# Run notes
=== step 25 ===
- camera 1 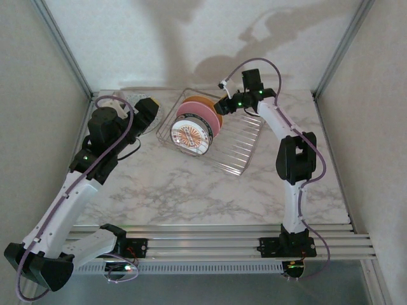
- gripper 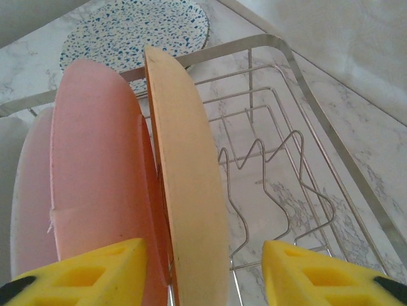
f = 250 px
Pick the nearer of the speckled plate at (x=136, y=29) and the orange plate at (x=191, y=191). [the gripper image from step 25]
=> The closer one is the orange plate.
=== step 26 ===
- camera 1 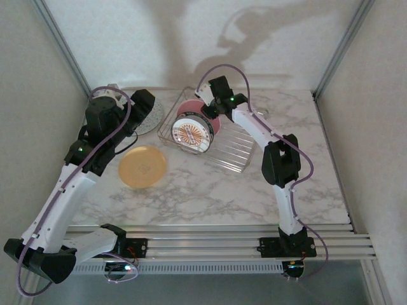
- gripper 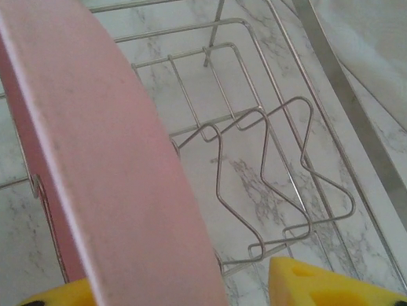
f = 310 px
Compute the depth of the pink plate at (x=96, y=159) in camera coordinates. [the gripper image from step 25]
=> I'd estimate 0.096 meters.
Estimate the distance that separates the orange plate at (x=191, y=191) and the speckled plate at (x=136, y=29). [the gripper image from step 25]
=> Best guess: 0.430 meters.
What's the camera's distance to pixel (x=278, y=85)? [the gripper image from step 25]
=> Its depth is about 0.349 meters.
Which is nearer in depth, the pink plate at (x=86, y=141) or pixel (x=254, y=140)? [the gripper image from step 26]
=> The pink plate at (x=86, y=141) is the nearer one.
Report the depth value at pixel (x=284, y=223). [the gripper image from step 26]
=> Pixel (x=284, y=223) sits about 0.263 meters away.
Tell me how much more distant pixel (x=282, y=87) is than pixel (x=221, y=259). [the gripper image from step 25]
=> Pixel (x=282, y=87) is 0.247 meters farther back.
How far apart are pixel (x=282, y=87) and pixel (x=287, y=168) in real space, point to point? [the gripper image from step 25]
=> They're about 0.123 meters apart.
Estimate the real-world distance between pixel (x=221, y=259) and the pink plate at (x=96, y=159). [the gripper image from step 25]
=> Somewhere around 0.063 meters.
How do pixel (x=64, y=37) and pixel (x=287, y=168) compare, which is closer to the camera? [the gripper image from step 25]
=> Pixel (x=287, y=168).
